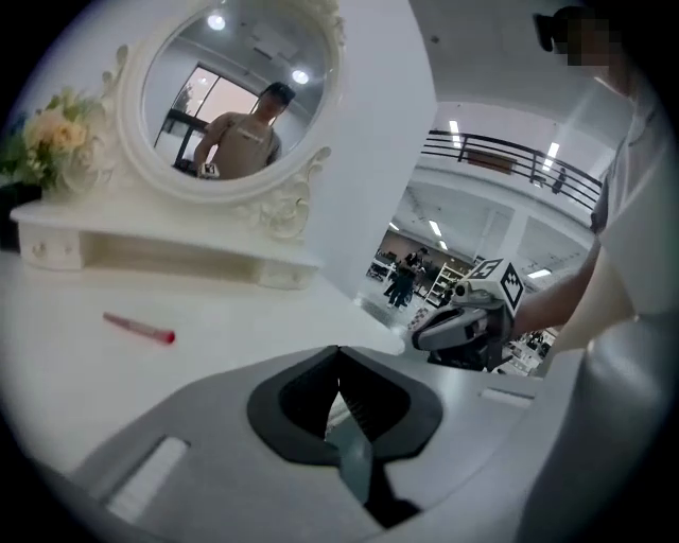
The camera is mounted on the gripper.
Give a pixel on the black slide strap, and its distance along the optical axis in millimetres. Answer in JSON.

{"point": null, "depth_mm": null}

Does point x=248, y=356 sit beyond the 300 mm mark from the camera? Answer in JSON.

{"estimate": false}

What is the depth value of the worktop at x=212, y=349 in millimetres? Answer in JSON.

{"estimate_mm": 183}

